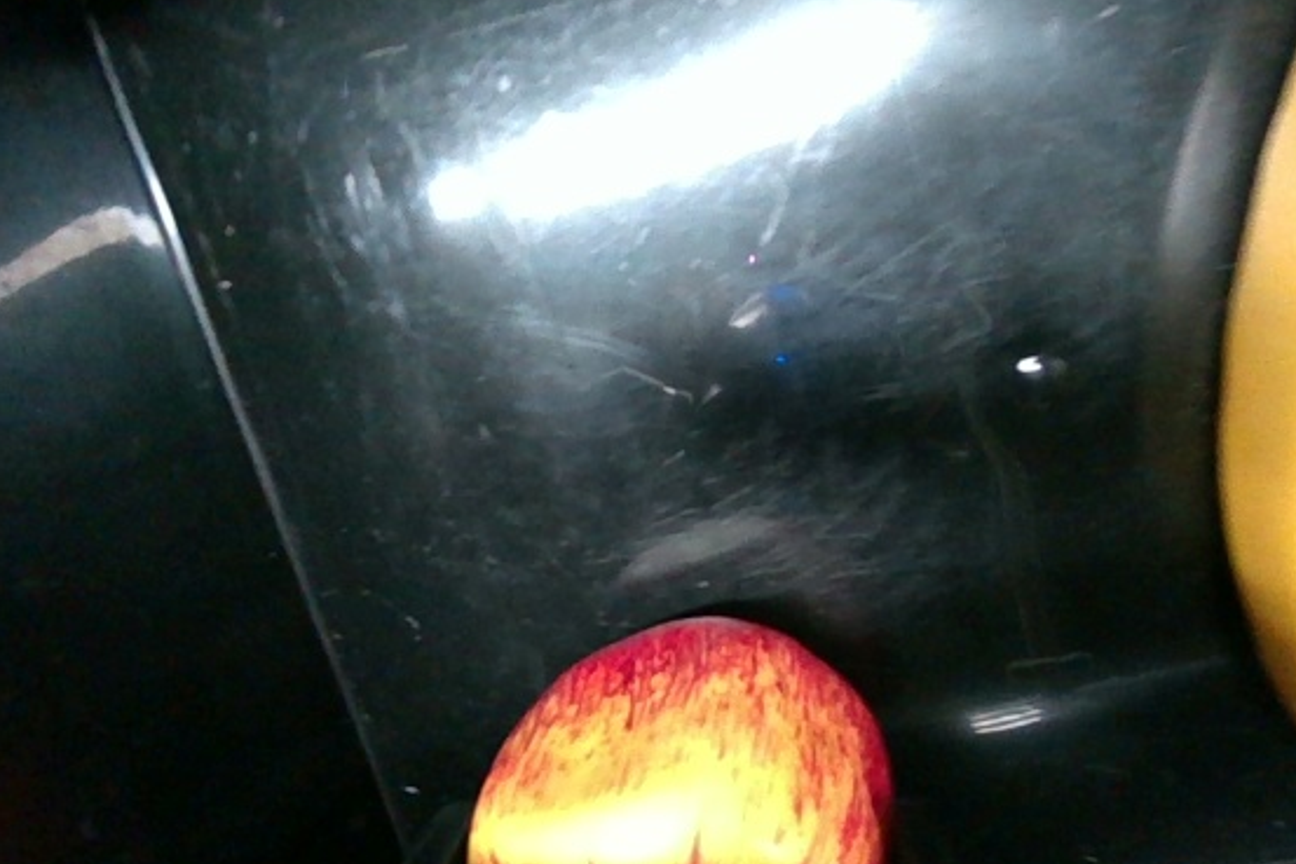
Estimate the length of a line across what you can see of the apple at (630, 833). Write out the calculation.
Real span ≈ 6.0 cm
Edge pixels: (472, 833), (887, 833)
Apparent span = 887 - 472 = 415 px
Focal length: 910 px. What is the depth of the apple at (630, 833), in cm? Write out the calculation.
Depth = focal length × real span / apparent span = 910 × 6.0 / 415 = 13.2 cm
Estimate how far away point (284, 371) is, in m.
0.170
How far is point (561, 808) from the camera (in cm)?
12.7
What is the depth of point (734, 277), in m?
0.161
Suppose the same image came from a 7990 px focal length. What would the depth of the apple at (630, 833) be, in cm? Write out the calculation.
Depth = focal length × real span / apparent span = 7990 × 6.0 / 415 = 115.5 cm
